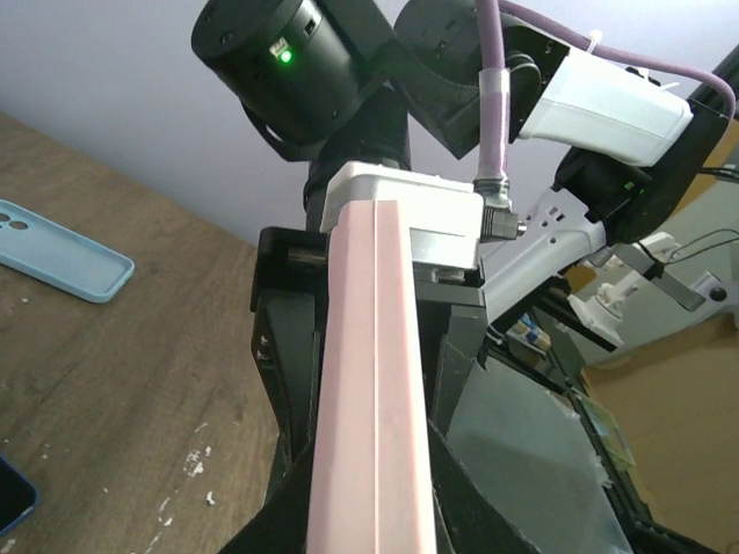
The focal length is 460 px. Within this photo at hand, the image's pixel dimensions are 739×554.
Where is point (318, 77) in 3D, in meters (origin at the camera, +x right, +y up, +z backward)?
(-0.021, 0.084, -0.191)

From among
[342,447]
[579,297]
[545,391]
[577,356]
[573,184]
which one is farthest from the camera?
[577,356]

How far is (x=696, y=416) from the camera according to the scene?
2766 mm

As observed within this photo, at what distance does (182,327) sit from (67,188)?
0.25 m

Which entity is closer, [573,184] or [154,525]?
[154,525]

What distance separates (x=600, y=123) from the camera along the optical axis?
0.998 feet

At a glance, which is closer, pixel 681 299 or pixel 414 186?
pixel 414 186

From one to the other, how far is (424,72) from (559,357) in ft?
3.34

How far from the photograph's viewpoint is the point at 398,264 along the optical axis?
9.1 centimetres

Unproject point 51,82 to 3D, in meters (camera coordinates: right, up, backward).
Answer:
(-0.450, 0.275, -0.642)

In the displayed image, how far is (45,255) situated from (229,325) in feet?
0.65

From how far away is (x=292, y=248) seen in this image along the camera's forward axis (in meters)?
0.18

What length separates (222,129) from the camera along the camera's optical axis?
26.42 inches

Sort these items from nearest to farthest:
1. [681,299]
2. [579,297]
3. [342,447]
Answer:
1. [342,447]
2. [681,299]
3. [579,297]

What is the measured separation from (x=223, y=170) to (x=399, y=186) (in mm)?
627

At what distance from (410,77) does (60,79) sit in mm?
652

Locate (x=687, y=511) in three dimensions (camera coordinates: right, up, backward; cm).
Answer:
(174.3, -128.8, -243.8)

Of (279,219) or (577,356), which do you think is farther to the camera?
(577,356)

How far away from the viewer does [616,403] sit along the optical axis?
3243mm

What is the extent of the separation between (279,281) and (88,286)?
36.8 cm

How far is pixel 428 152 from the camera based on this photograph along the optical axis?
2.204ft

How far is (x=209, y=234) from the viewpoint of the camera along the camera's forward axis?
0.66m

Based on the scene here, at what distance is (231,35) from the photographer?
17.8 cm
